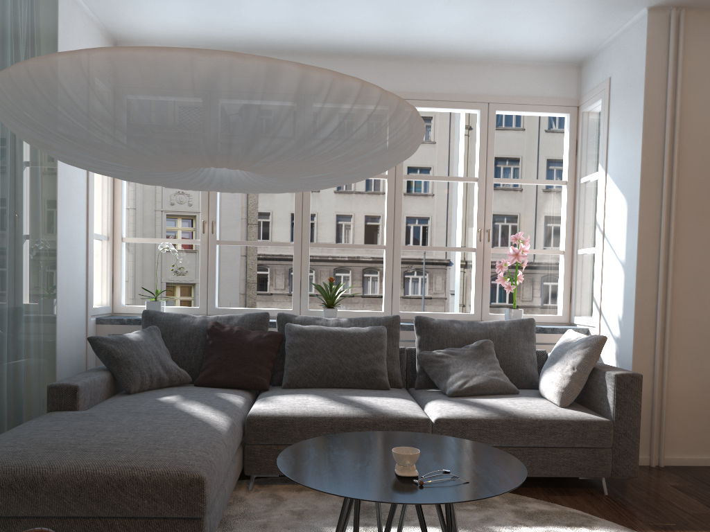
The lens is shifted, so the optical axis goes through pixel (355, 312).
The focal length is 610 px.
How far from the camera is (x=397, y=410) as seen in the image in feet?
10.6

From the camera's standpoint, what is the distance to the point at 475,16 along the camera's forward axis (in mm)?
3862

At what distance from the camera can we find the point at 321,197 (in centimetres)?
5972

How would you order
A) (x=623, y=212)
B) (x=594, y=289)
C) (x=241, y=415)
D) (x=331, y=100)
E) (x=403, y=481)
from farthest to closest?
(x=594, y=289), (x=623, y=212), (x=241, y=415), (x=403, y=481), (x=331, y=100)

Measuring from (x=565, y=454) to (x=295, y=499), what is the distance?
141cm

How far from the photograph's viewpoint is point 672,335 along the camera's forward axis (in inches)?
149

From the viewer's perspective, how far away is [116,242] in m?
4.50

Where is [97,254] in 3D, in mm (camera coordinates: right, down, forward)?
(-13783, -3080, 32808)

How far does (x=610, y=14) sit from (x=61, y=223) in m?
3.56

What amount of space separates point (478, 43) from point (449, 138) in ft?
180

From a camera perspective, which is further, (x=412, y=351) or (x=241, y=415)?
(x=412, y=351)

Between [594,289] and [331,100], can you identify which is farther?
[594,289]

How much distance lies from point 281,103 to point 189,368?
2.51 meters

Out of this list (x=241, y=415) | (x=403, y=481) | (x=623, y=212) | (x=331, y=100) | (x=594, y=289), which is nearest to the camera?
(x=331, y=100)

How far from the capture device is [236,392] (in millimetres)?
3586

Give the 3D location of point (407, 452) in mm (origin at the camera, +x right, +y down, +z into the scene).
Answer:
(173, 465, 2026)

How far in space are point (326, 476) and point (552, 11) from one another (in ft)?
10.8

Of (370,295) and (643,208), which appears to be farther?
(370,295)

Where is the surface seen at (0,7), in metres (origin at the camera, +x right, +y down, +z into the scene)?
(-1.66, -1.43, 2.88)

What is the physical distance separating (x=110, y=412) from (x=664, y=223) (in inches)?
130

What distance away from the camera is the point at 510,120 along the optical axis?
5276cm

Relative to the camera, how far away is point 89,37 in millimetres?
3968

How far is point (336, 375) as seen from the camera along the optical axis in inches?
147
